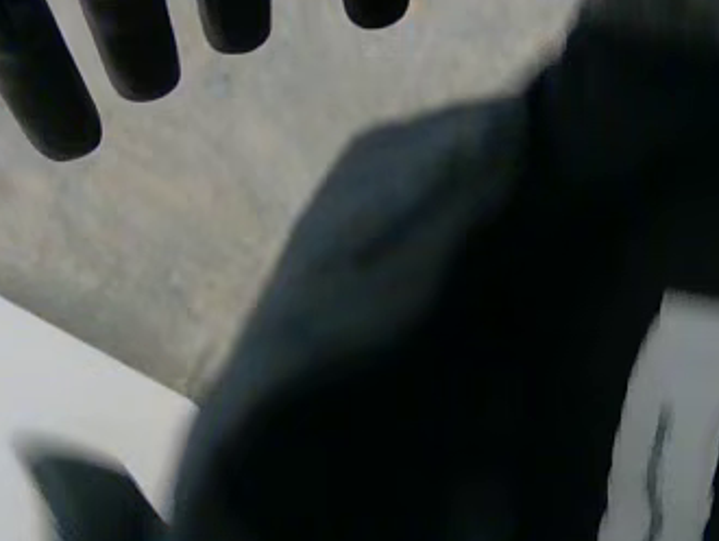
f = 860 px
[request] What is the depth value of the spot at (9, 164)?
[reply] 47.2 centimeters
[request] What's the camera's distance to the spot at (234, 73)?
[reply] 47.7 centimeters
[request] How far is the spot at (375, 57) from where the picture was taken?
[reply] 48.5 centimeters
